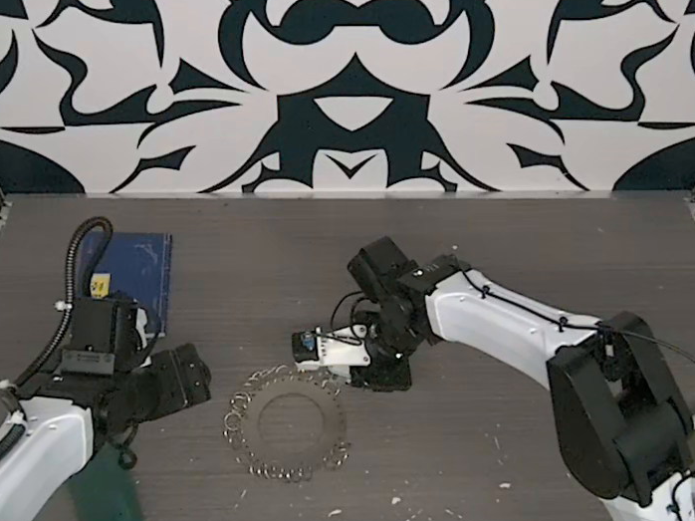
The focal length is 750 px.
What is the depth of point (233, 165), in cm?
122.6
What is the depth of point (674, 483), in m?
0.61
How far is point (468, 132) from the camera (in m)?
1.18
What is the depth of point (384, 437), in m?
0.96
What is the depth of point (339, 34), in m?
1.05
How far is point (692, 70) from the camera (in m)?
1.10
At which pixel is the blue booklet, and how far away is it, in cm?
(137, 261), 112.7 cm
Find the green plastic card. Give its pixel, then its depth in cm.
(107, 494), 90.1 cm
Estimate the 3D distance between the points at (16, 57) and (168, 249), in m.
0.34
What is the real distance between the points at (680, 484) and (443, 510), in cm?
35.1
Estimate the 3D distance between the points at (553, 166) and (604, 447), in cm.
74.2
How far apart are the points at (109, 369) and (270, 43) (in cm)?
56.2
